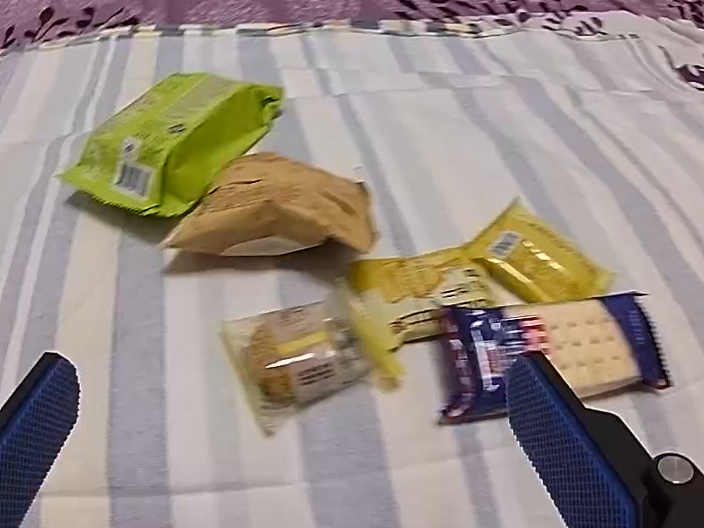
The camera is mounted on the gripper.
Q: To grab the brown pack at <267, 206> from the side while staying clear of the green pack at <155, 159>, approach from its left or right side, camera's view?
A: Right.
Q: If the picture were reflected across its vertical centre line, is the green pack at <155, 159> then to the right or left of the brown pack at <267, 206>?
A: Right.
